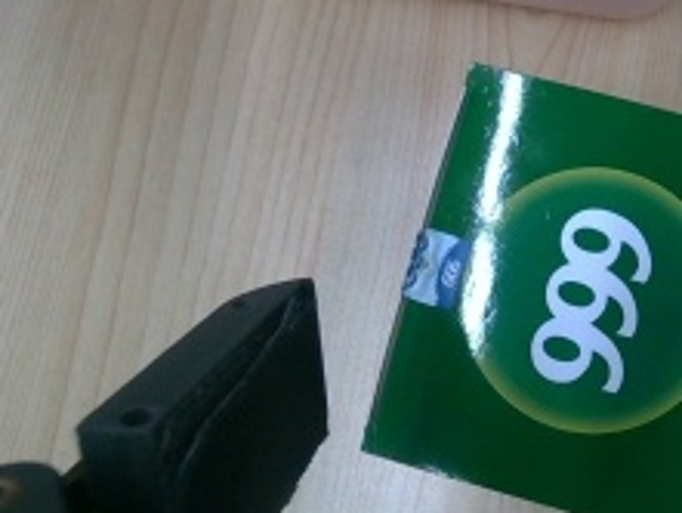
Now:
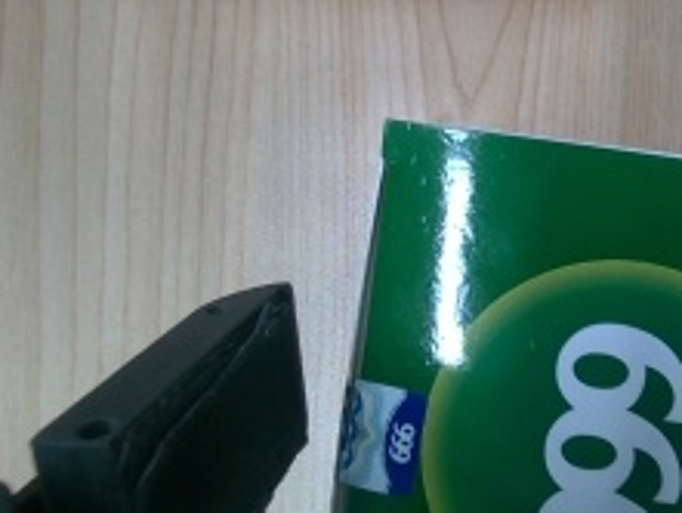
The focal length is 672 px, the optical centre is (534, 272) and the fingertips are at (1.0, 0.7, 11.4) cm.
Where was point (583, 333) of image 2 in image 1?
[582, 214]
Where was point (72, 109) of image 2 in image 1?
[219, 66]
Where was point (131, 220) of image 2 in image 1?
[248, 153]
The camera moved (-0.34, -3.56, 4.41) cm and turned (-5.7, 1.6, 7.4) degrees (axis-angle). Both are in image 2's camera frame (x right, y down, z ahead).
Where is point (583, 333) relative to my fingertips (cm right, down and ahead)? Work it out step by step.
Same point in image 1: (582, 214)
Lens distortion: small
Corrected for the turn = (582, 214) rotated by (5.7, -1.6, -7.4) degrees = (551, 142)
Disparity in y = 142 − 333 = -191 px
Pixels from centre = 142 − 272 = -130 px
Depth = (focal length × move down − pixels from centre × move ahead) / disparity = (672 × (-3.56) − (-130) × 4.41) / (-191) = (-2392.32 − (-573.3)) / (-191) = -1819.02 / (-191) = 9.5 cm
Right of the camera = (x − centre x) × depth / focal length = (583 − 534) × 9.5 / 672 = 0.7 cm
Down from the camera = (y − centre y) × depth / focal length = (333 − 272) × 9.5 / 672 = 0.9 cm
From the fingertips = (right, down, depth) − fingertips = (0.7, 0.9, 9.5) − (1.0, 0.7, 11.4) = (-0.3, 0.2, -1.9) cm
Between the fingers? yes
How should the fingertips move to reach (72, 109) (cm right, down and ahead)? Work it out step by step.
Same point in image 1: (219, 66)
Lens distortion: small
Corrected for the turn = (219, 66) rotated by (5.7, -1.6, -7.4) degrees = (155, 33)
Disparity in x = 155 − 72 = 83 px
Pixels from centre = 155 − 534 = -379 px
Depth = (focal length × move right − pixels from centre × move ahead) / disparity = (672 × (-0.34) − (-379) × 4.41) / 83 = (-228.48 − (-1671.39)) / 83 = 1442.91 / 83 = 17.4 cm
Right of the camera = (x − centre x) × depth / focal length = (72 − 534) × 17.4 / 672 = -12.0 cm
Down from the camera = (y − centre y) × depth / focal length = (109 − 272) × 17.4 / 672 = -4.2 cm
From the fingertips = (right, down, depth) − fingertips = (-12.0, -4.2, 17.4) − (1.0, 0.7, 11.4) = (-13.0, -4.9, 6.0) cm
Between the fingers? no
